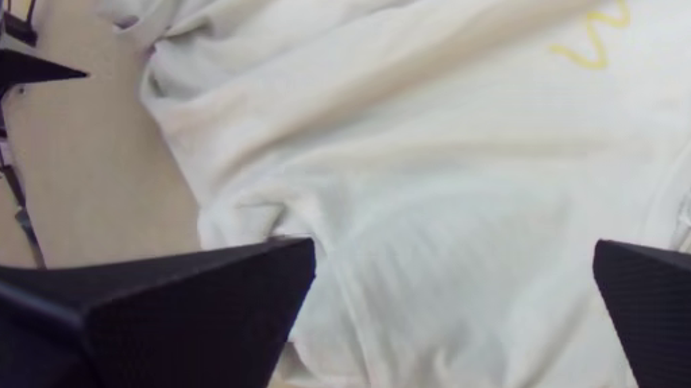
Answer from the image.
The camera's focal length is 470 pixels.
From where this photo was taken, how far away is the surface at 436,295?
It's 22.8cm away.
Relative to the camera, is the surface at 621,228 nearer than the t-shirt at pixel 458,325? Reply YES or NO.
YES
Give the depth of the surface at 312,317 relative to the camera.
The depth is 25.4cm.
